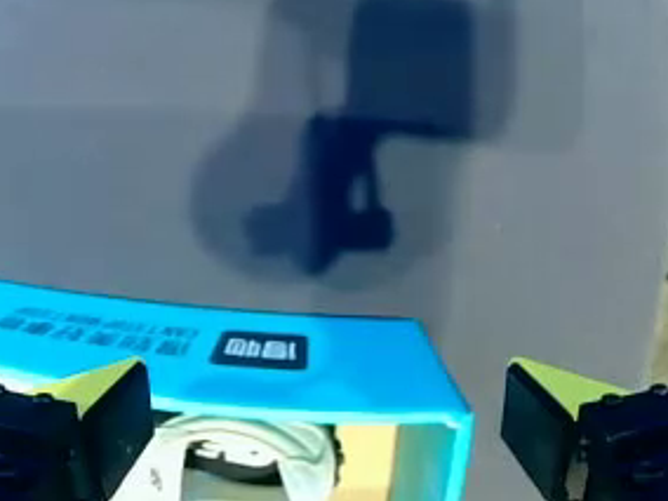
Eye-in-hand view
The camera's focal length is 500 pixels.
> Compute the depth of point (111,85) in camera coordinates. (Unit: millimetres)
330 mm
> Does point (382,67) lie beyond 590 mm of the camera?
no
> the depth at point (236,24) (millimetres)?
326 mm
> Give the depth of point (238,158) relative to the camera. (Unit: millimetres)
345 mm
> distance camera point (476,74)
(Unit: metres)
0.340 m
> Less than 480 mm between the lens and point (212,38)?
yes
